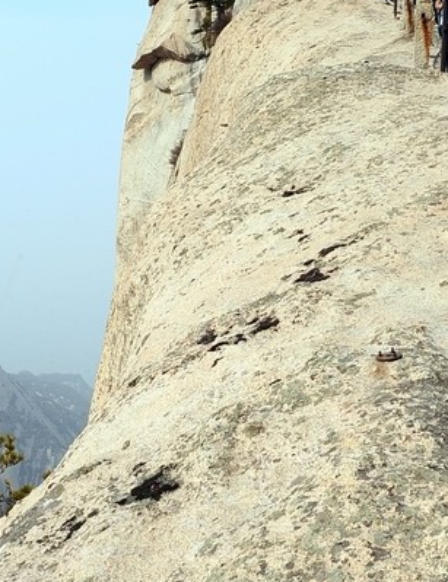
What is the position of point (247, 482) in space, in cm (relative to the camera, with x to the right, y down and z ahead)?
(11, 92, 482)

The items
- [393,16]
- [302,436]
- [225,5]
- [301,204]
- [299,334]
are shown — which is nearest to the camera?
[302,436]

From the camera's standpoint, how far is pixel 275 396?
5.49 metres

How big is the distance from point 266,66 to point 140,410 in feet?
44.5

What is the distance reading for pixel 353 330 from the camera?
6.07m

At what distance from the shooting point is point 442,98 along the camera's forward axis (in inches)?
434

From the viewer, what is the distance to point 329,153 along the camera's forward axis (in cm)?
994

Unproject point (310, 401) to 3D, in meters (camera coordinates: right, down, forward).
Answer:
(0.46, 0.59, 5.32)

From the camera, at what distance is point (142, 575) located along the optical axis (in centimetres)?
436

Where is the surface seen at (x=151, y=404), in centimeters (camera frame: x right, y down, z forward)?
(-45, 71, 626)

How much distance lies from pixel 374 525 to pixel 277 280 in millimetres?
3461

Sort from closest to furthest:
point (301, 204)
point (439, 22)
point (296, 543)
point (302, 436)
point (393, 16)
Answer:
point (296, 543), point (302, 436), point (301, 204), point (439, 22), point (393, 16)

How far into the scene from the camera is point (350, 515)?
4153mm

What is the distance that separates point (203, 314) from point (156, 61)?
104 ft

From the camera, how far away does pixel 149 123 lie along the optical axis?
3649 centimetres

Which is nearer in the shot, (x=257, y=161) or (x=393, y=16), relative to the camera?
(x=257, y=161)

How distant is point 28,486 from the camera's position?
19507 millimetres

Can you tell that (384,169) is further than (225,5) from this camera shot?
No

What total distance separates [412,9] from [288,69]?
242 centimetres

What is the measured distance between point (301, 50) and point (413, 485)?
14.6 metres

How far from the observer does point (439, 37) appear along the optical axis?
14453 millimetres

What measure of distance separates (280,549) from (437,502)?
673 millimetres
